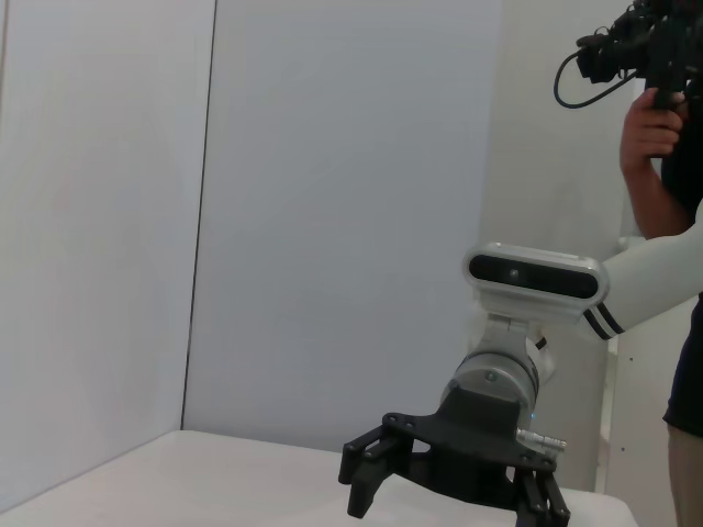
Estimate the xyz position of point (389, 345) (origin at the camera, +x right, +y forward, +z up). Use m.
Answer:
(0.062, 0.912, -0.108)

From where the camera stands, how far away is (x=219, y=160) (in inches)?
36.62

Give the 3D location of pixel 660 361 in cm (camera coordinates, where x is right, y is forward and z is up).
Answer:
(76.3, 163.1, -23.1)

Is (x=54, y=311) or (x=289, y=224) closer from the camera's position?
(x=54, y=311)

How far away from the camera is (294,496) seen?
0.721 metres

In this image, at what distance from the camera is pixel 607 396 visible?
5.593 ft

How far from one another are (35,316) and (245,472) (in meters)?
0.298

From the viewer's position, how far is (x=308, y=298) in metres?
0.921

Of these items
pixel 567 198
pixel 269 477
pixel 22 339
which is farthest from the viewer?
pixel 567 198

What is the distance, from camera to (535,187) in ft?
5.706

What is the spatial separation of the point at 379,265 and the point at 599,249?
1.042 m

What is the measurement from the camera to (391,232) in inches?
35.80

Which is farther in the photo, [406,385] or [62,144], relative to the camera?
[406,385]

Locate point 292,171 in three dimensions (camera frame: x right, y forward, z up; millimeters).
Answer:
(-71, 922, 131)

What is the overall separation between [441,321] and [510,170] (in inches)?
36.49

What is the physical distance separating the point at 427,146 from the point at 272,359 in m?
0.361

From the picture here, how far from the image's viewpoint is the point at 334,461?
84.6 centimetres

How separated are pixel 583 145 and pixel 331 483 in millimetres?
1289

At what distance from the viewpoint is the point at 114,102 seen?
74.3 centimetres

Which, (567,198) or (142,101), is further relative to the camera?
(567,198)

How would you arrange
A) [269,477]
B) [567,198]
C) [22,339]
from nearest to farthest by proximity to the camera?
[22,339], [269,477], [567,198]

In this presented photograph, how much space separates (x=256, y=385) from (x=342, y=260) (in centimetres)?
21.2

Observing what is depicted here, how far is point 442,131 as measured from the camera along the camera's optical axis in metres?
0.904
